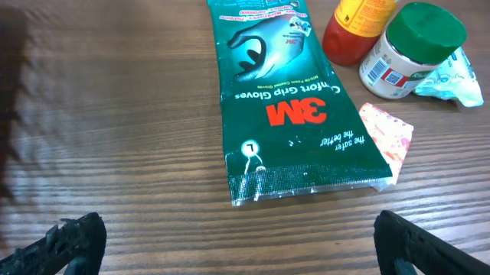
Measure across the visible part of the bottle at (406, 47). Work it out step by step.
Physical size ≈ 6.4 cm
Edges: (387, 28), (431, 72)
Apparent size = √((431 − 387)² + (72 − 28)²) = 62 px
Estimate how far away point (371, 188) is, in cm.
24.1
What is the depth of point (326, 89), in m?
0.252
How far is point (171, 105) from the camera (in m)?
0.262
